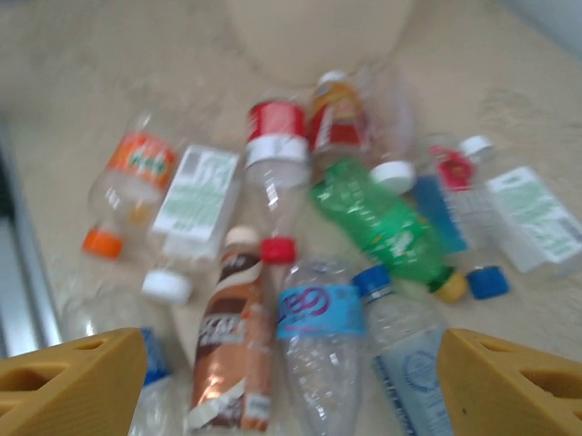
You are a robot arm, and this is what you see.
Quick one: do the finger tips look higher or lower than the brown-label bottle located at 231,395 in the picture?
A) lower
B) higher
B
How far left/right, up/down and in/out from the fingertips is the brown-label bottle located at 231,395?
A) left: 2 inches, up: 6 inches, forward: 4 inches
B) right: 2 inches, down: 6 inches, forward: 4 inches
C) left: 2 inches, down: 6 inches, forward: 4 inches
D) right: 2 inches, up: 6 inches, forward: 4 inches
C
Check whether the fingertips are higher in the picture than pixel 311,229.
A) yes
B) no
B
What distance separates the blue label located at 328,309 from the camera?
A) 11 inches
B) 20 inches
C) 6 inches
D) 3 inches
A
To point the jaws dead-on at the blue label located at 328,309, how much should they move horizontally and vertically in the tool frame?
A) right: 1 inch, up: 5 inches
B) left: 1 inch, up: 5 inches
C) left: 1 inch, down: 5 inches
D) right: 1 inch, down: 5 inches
D
